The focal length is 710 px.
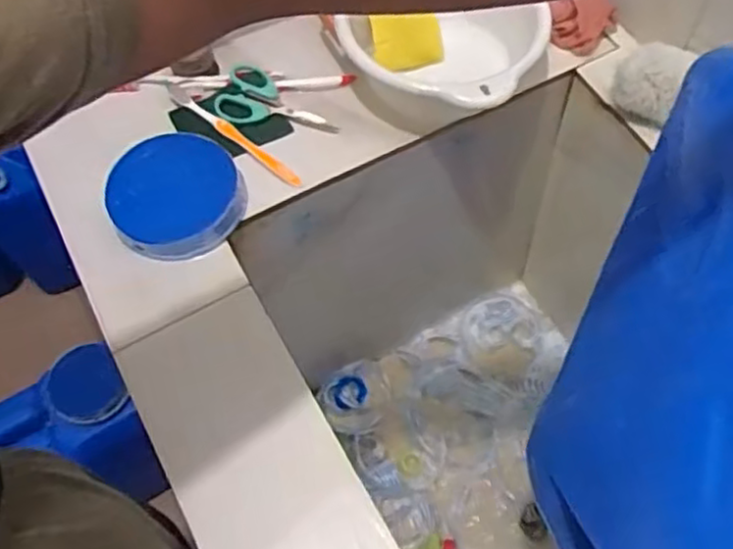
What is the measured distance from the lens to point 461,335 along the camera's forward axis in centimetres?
104.6

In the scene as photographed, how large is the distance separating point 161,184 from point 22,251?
97.2cm

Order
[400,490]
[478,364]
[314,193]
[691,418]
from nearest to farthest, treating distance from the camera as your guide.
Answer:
[691,418] → [314,193] → [400,490] → [478,364]

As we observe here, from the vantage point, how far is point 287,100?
736mm

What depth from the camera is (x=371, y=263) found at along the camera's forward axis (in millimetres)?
844

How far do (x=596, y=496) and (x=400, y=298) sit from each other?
1.694ft

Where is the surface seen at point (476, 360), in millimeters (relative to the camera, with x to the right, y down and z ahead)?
(161, 126, 1031)

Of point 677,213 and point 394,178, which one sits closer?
point 677,213

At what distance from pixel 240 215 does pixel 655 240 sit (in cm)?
36.8

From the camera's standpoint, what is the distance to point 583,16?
75.0 cm

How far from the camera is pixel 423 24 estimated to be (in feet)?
2.28

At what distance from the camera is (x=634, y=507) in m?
0.41

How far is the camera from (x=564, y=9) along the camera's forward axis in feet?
2.45

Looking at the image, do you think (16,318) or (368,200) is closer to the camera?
(368,200)

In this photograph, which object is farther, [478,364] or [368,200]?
[478,364]

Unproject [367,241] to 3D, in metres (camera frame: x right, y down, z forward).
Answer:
(0.001, -0.037, 0.801)

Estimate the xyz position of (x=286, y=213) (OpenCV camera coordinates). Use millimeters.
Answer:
(-77, -59, 684)

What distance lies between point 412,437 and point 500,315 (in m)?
0.24

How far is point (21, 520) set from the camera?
37.2 cm

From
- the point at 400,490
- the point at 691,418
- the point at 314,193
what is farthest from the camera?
the point at 400,490

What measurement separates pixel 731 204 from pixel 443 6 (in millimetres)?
225

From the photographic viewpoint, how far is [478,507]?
93.8cm
